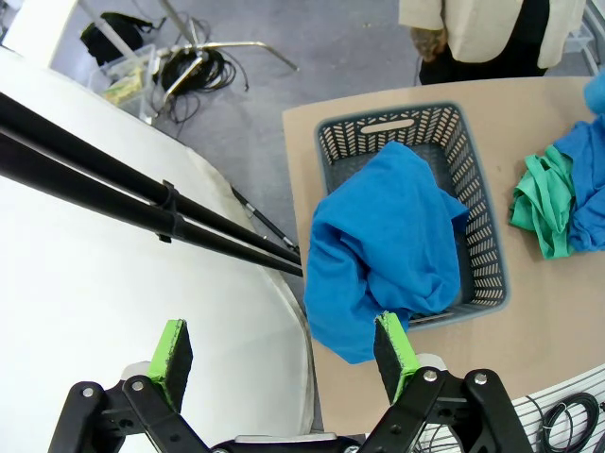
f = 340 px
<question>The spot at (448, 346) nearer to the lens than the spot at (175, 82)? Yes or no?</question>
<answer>yes</answer>
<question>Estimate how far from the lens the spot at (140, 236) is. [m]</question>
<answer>roughly 0.71 m</answer>
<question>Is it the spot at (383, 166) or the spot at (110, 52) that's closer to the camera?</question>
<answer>the spot at (383, 166)</answer>
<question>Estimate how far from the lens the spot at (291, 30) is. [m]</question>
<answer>roughly 1.70 m</answer>
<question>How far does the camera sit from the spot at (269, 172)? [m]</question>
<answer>roughly 1.58 m</answer>
